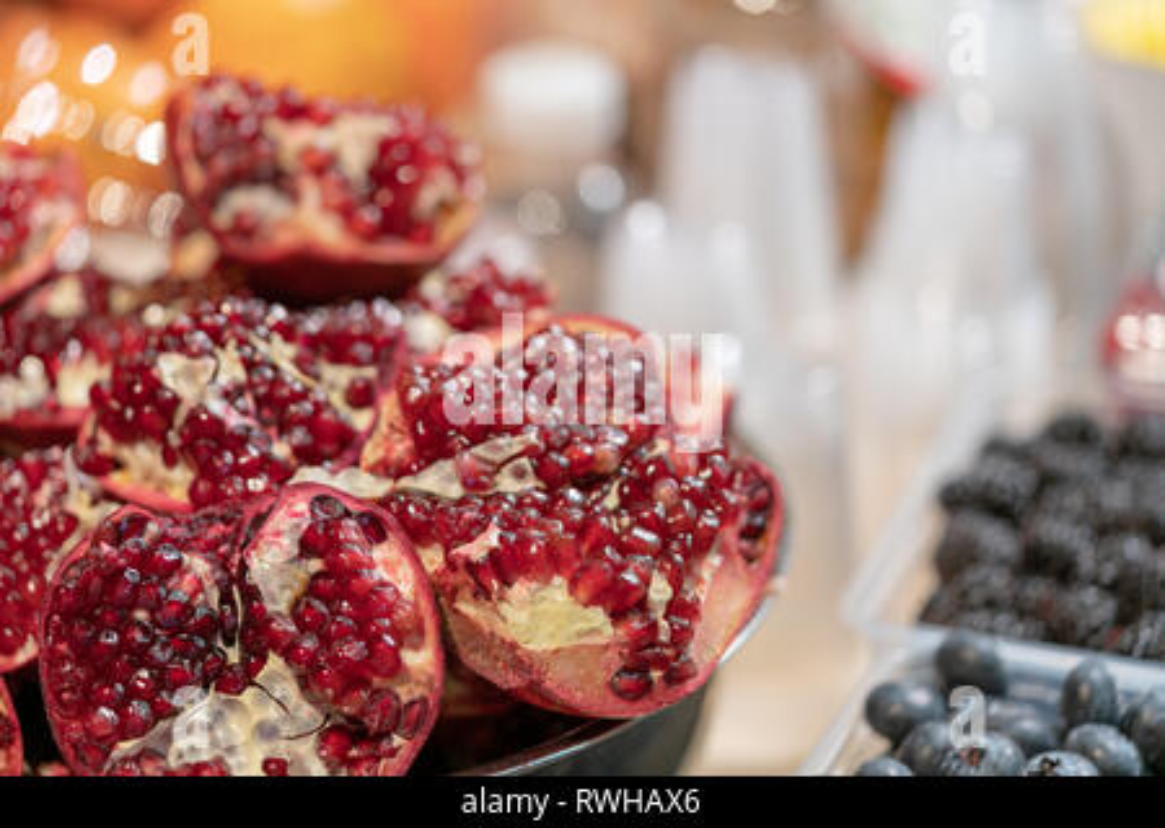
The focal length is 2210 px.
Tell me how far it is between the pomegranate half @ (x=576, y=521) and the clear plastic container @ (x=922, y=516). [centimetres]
29.9
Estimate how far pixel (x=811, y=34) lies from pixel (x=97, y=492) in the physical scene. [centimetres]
55.8
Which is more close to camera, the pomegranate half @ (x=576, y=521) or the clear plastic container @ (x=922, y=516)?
pomegranate half
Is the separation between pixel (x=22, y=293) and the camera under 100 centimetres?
Yes
